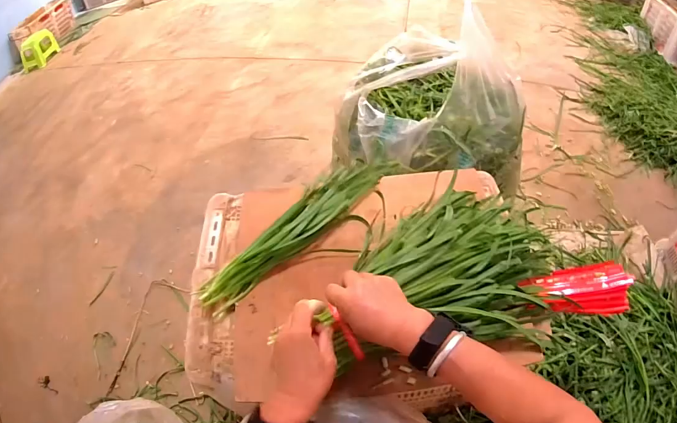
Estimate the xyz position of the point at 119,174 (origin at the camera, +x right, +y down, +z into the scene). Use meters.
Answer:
(-0.819, -0.116, 1.233)

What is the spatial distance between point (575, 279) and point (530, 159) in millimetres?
804

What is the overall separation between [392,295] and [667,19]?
2.757 m

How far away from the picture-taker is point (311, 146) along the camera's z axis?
133.4 cm

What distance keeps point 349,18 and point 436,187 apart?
1688 mm

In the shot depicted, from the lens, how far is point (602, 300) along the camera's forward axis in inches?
19.44

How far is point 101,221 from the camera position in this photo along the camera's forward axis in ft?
3.657

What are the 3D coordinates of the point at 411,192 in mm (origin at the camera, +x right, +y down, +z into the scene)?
(131, -34, 667)

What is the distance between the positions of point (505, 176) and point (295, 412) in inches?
28.71

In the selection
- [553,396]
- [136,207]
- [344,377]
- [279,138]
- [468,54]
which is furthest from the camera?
[279,138]

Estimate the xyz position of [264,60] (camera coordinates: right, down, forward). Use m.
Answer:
(-0.379, -0.721, 1.716)

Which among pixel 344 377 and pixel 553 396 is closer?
pixel 553 396

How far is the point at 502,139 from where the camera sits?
2.616ft

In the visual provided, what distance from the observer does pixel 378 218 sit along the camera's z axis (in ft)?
2.045

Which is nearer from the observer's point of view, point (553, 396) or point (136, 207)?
point (553, 396)

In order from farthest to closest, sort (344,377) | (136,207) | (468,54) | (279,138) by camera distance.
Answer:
1. (279,138)
2. (136,207)
3. (468,54)
4. (344,377)

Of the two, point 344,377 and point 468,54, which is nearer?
point 344,377

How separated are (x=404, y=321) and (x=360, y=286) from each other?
2.61 inches

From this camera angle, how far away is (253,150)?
1.323m

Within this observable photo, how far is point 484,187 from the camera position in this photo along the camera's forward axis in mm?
685

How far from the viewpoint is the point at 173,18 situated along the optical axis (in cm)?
215.3

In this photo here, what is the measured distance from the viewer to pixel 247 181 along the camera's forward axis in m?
1.222

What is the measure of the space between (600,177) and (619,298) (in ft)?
2.802
